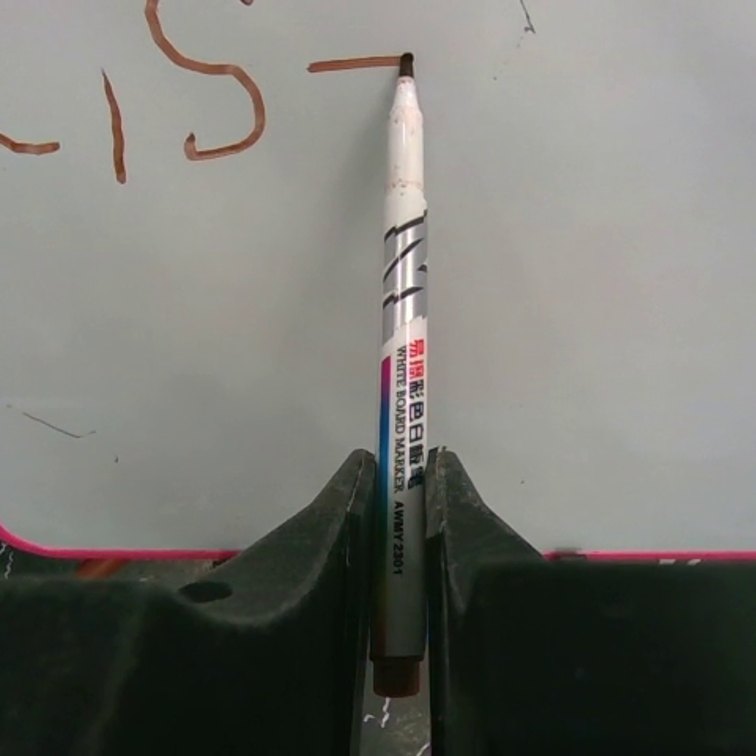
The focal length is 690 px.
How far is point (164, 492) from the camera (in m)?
0.264
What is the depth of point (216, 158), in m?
0.169
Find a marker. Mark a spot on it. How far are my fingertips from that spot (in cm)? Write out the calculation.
Where the fingertips would meet: pixel (401, 466), depth ≈ 14.9 cm
Marker: pixel (400, 452), depth ≈ 13.1 cm
Ahead = object depth - fingertip depth = 13.1 - 14.9 = -1.8 cm
Right of the fingertips ≈ 0.1 cm
Down from the fingertips ≈ -0.5 cm
Straight-line distance = sqrt(ahead^2 + right^2 + down^2) = sqrt((-1.8)^2 + 0.1^2 + (-0.5)^2) = 1.9 cm
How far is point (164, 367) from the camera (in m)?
0.218
